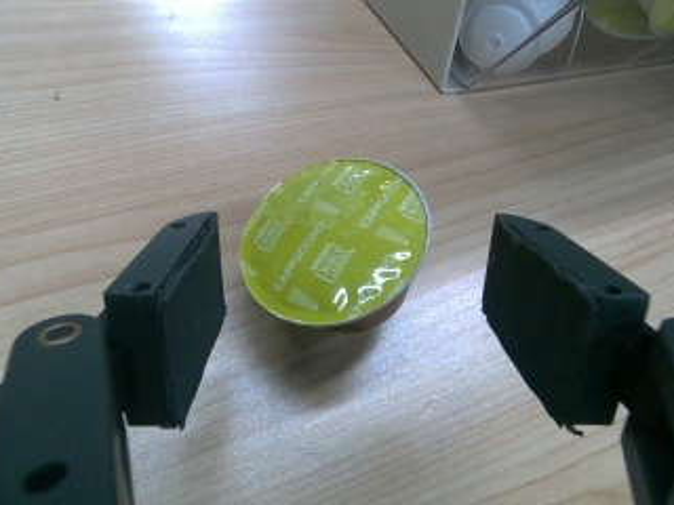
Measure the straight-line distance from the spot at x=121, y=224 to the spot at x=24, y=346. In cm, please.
9.7 cm
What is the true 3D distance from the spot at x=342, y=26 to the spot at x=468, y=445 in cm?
22.0 cm
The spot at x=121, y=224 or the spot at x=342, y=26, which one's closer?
the spot at x=121, y=224
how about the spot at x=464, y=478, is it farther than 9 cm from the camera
yes
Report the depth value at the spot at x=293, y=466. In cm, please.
12.2 cm
